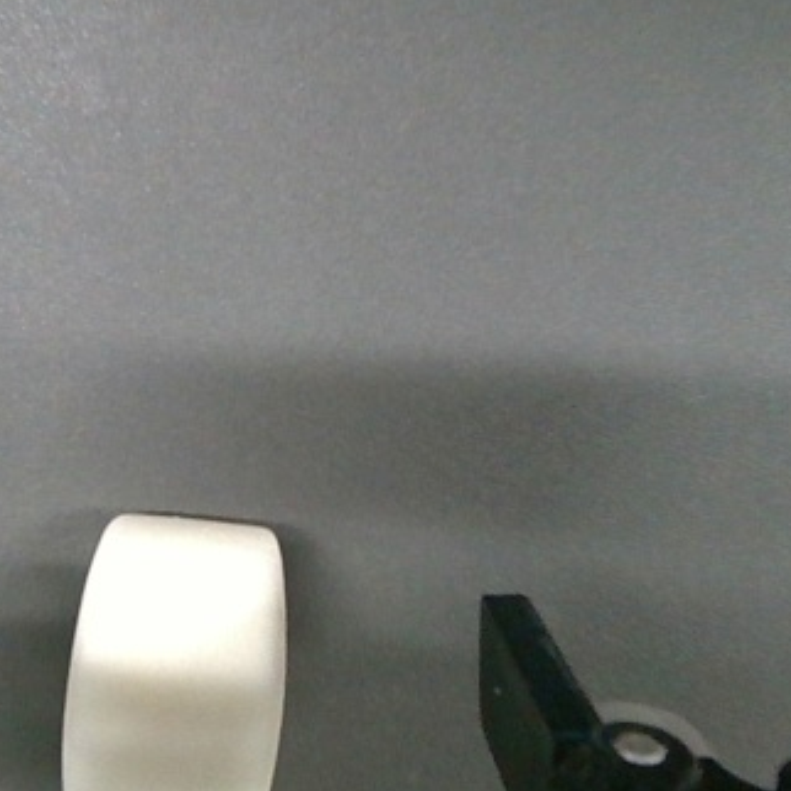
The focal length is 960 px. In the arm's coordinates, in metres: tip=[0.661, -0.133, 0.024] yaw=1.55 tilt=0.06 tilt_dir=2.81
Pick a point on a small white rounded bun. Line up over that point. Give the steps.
Small white rounded bun: at (178, 718)
Spot straight below the gripper: (206, 655)
Error right in the picture ~ -0.006 m
Error up in the picture ~ -0.010 m
Picture right, in the arm's axes = (cos(yaw), sin(yaw)) = (cos(1.55), sin(1.55)) = (0.021, 1.000)
Picture up, in the arm's axes = (-sin(yaw), cos(yaw)) = (-1.000, 0.021)
Move = error right * picture right + error up * picture up = -0.006 * (0.021, 1.000) + (-0.010) * (-1.000, 0.021) = (0.010, -0.006) m
New position = tip + move = (0.661, -0.133) + (0.010, -0.006) = (0.671, -0.139) m
Distance to move = sqrt(0.010**2 + (-0.006)**2) = 0.012 m
Lined up before the move (within 0.02 m)? 0.012 < 0.02, so yes
